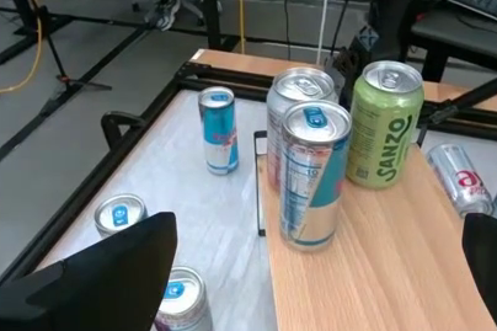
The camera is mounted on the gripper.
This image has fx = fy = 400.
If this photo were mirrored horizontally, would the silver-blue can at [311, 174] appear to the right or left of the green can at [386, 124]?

right

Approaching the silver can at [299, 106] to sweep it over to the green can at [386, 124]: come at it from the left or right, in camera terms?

left

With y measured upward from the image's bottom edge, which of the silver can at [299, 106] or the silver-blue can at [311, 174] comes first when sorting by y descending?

the silver can

